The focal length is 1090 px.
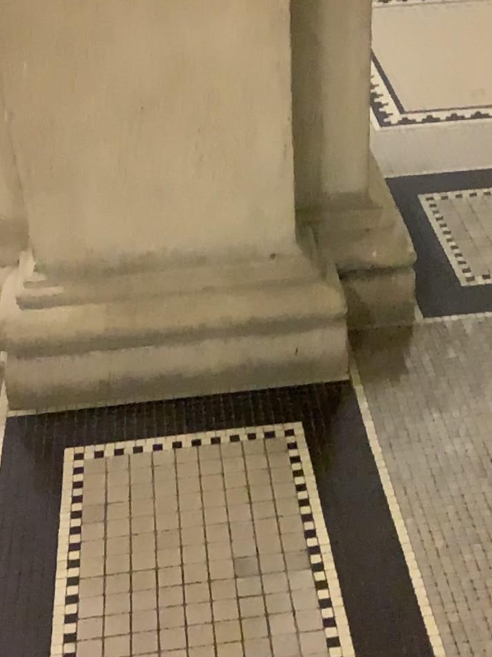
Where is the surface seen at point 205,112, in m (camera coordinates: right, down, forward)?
(-0.08, -0.41, 2.07)

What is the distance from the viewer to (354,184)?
237cm

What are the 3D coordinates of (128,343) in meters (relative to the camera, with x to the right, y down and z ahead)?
(-0.24, 0.03, 2.25)

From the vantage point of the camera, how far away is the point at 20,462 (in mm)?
2176

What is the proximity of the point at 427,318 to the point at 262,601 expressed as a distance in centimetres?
90

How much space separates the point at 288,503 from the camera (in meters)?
2.04

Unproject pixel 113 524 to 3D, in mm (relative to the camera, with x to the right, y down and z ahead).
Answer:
(-241, 356, 2014)

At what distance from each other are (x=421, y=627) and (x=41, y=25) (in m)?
1.22

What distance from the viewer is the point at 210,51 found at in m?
2.00

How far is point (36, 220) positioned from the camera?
2.16 m

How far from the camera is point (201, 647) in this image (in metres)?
1.77

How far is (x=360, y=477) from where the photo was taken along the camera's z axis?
2.08m

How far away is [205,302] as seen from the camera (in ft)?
7.34

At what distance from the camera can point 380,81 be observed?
12.0ft
